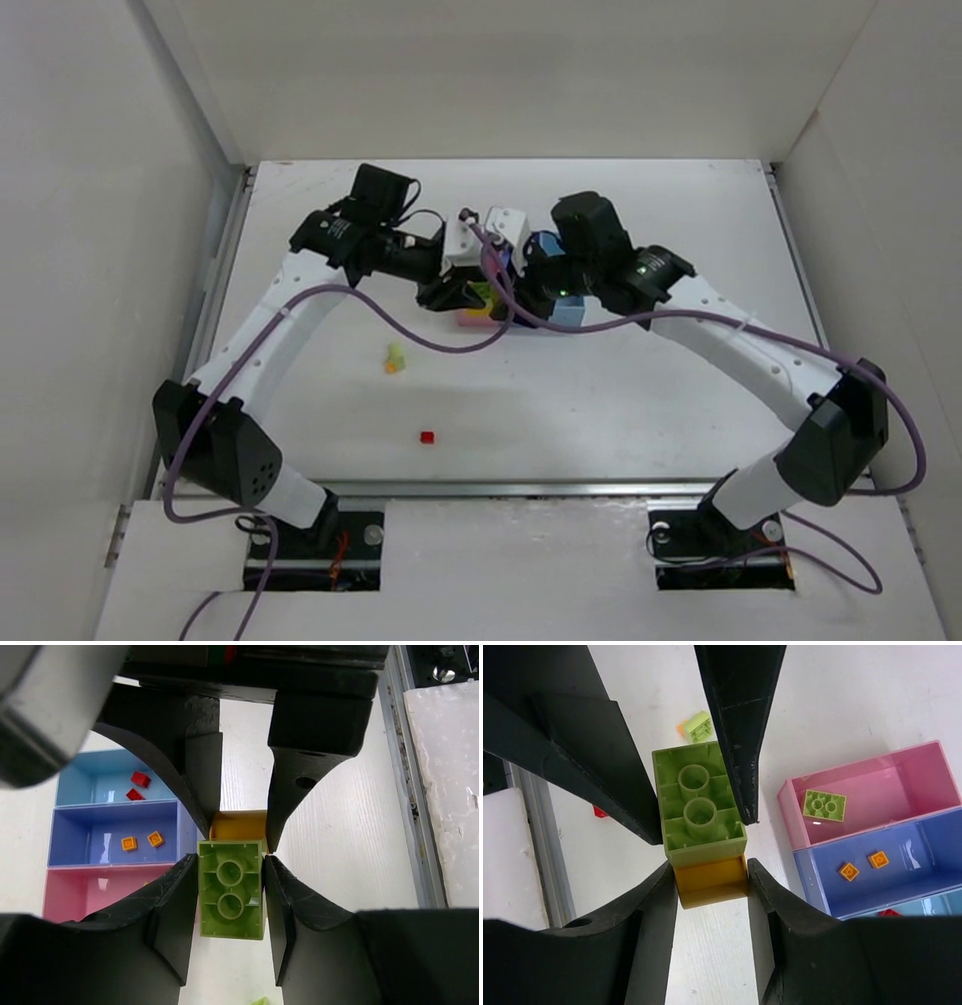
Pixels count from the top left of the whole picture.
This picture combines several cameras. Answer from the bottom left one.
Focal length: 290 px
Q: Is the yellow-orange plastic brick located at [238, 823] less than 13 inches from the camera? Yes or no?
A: Yes.
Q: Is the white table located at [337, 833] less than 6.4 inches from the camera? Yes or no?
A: No.
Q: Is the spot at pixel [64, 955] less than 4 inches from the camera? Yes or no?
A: Yes.
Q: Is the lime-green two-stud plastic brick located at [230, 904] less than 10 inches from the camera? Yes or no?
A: Yes.
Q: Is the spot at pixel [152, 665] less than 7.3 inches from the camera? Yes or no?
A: Yes.
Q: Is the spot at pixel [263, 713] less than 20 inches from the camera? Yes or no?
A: Yes.
